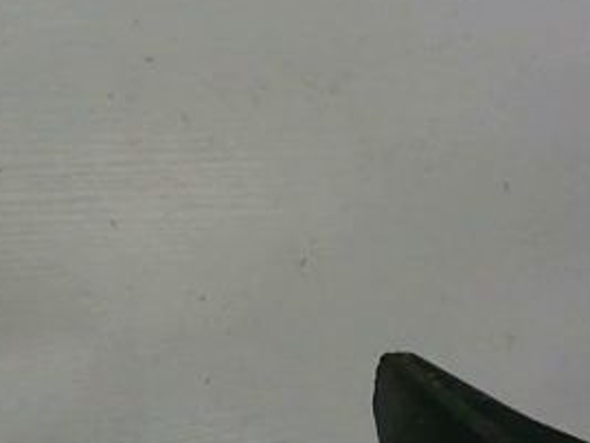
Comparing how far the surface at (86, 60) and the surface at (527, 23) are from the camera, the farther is the surface at (527, 23).
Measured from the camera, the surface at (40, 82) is 0.303 m away.
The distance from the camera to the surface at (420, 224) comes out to 0.366 m.
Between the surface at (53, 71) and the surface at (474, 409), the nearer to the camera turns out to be the surface at (474, 409).
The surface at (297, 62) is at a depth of 0.349 m.
